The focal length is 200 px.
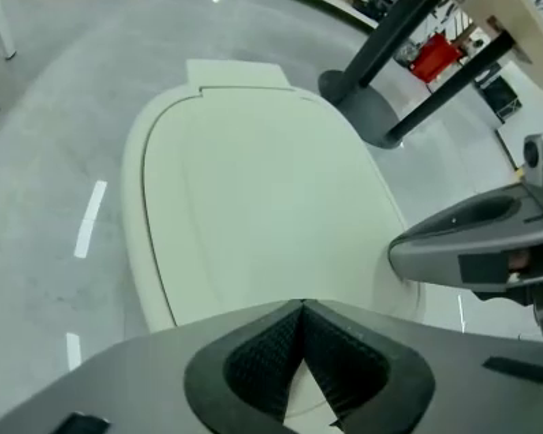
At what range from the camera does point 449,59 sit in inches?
51.77

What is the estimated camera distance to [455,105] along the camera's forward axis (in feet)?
5.603

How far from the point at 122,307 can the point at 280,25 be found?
1.594 metres

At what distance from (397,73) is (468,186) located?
3.941 feet

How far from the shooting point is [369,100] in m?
0.981

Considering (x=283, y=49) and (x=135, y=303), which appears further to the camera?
(x=283, y=49)

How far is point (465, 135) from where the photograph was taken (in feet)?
4.797

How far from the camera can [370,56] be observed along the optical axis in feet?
1.969

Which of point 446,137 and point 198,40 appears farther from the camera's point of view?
point 446,137

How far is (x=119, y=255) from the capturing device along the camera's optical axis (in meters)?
0.431

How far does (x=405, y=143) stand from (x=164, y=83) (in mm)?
1187

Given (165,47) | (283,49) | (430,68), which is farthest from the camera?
(430,68)

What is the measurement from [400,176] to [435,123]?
0.975 metres

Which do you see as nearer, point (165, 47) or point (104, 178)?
point (104, 178)

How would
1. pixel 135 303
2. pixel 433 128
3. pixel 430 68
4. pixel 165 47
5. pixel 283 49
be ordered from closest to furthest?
pixel 135 303 → pixel 165 47 → pixel 283 49 → pixel 433 128 → pixel 430 68

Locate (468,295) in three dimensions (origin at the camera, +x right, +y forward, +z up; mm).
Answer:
(982, 747, -423)

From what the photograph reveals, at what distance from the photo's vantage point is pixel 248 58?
79.3 cm

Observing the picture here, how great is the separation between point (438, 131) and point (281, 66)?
1.287 meters

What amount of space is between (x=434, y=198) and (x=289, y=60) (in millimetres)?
1046

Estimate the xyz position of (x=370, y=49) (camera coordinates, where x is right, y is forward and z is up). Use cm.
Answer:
(35.9, 58.1, 63.1)

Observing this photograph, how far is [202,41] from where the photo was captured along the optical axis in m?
0.747

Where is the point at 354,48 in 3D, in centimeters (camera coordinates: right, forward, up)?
(61.5, 123.3, 131.7)

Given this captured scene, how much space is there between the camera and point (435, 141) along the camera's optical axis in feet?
3.674
